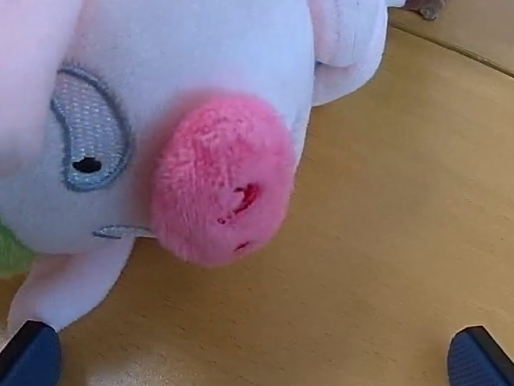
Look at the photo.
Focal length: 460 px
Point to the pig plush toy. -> (x=173, y=63)
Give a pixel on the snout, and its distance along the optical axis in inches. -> (x=227, y=183), 2.7 inches
